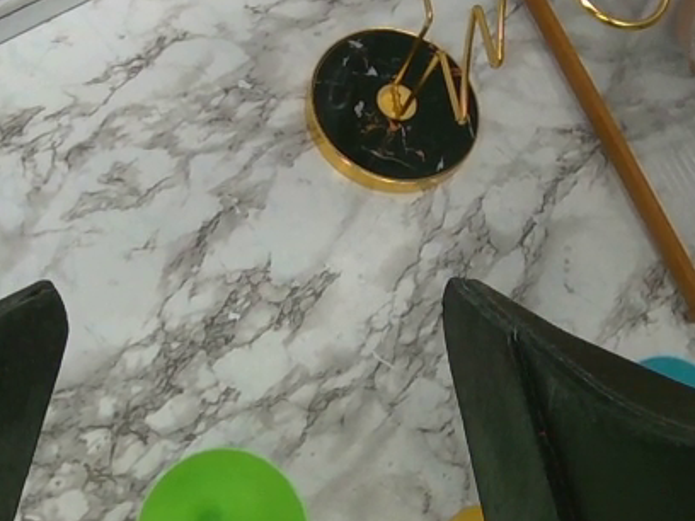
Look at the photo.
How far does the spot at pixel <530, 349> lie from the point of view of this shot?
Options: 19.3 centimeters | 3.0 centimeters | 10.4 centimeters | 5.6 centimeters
10.4 centimeters

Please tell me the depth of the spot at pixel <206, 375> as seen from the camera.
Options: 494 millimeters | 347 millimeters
494 millimeters

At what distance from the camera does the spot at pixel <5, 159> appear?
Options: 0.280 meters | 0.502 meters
0.502 meters

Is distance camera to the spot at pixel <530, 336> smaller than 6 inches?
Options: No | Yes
Yes

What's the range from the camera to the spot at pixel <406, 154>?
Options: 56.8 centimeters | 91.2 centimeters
56.8 centimeters

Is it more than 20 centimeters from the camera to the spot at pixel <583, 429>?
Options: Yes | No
No

